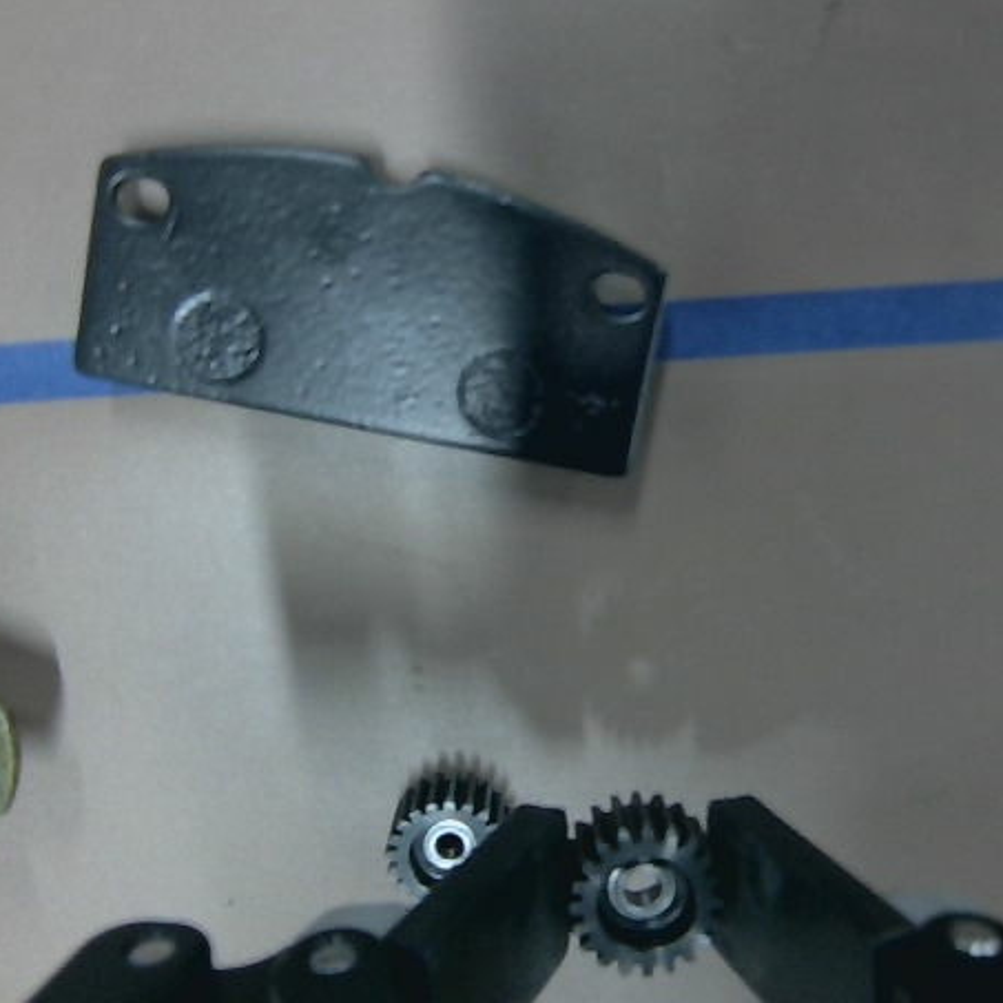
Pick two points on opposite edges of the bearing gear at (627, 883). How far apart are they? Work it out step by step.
Real span ≈ 1.8 cm
Opposite edges: (576, 883), (709, 883)
Span in pixels = 709 − 576 = 133 px
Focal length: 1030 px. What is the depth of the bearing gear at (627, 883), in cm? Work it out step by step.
Distance from the camera = focal length × real span / span in pixels = 1030 × 1.8 / 133 = 13.9 cm
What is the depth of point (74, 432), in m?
0.17
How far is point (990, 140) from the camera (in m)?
0.17
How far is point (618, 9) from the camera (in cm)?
16.2
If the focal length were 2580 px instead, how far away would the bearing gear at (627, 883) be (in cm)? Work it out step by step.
Distance from the camera = focal length × real span / span in pixels = 2580 × 1.8 / 133 = 34.9 cm
